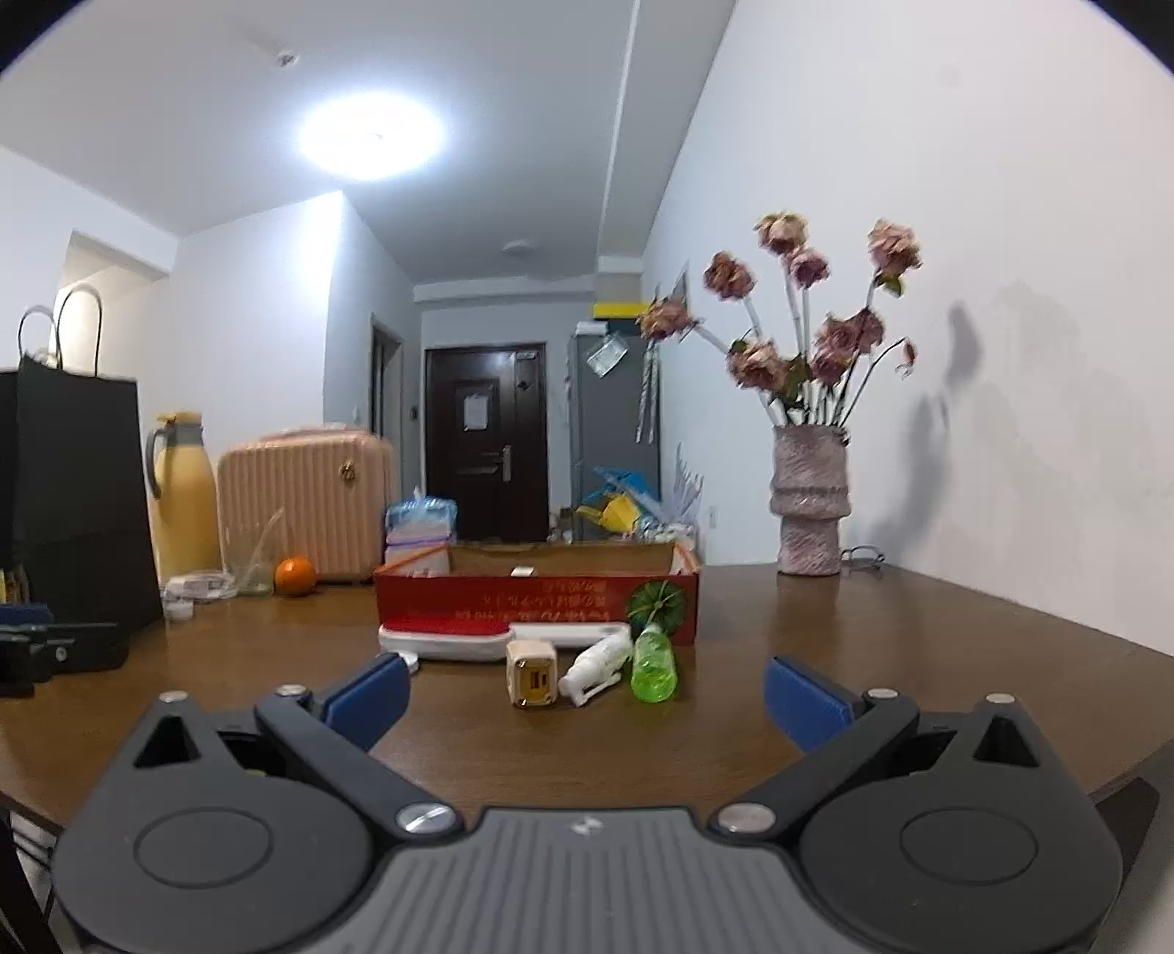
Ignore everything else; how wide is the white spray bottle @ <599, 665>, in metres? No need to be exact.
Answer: 0.03 m
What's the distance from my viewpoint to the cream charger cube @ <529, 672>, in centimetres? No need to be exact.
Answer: 37 cm
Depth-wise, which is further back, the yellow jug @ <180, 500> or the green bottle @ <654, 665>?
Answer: the yellow jug
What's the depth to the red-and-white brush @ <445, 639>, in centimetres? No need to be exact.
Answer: 46 cm
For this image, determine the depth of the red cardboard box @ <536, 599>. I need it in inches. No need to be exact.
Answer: 20 in
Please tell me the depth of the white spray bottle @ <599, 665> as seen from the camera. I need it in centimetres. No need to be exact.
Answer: 40 cm
